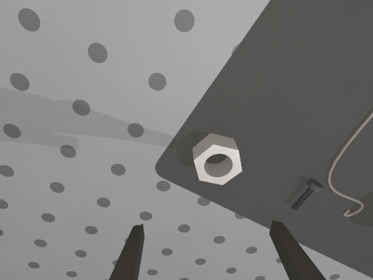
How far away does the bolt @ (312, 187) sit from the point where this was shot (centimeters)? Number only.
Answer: 22.1
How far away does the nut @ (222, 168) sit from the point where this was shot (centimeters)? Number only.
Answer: 21.0
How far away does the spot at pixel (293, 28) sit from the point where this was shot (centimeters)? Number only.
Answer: 16.2
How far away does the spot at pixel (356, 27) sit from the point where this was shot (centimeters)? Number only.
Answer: 16.3
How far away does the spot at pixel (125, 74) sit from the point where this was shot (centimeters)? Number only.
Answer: 17.5
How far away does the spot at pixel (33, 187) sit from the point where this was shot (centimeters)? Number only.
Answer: 22.7
